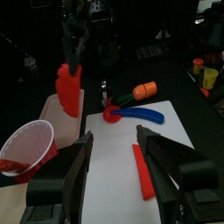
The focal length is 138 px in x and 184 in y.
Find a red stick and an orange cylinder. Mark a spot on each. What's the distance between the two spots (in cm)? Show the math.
Red stick: at (143, 171), depth ≈ 32.8 cm
Orange cylinder: at (143, 89), depth ≈ 49.9 cm
Gap in the image plane ≈ 17.4 cm
Depth gap = 49.9 − 32.8 = 17.1 cm
Total distance = √(gap in the image plane² + depth gap²) = √(17.4² + 17.1²) = 24.4 cm
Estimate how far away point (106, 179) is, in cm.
34.3
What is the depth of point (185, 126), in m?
0.41
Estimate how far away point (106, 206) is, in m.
0.31
